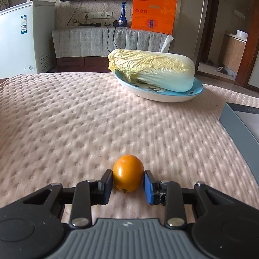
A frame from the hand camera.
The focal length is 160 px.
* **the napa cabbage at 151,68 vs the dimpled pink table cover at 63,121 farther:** napa cabbage
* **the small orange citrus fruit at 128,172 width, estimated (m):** 0.028
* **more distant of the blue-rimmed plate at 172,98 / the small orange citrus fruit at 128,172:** blue-rimmed plate
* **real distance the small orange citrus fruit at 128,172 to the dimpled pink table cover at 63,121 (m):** 0.154
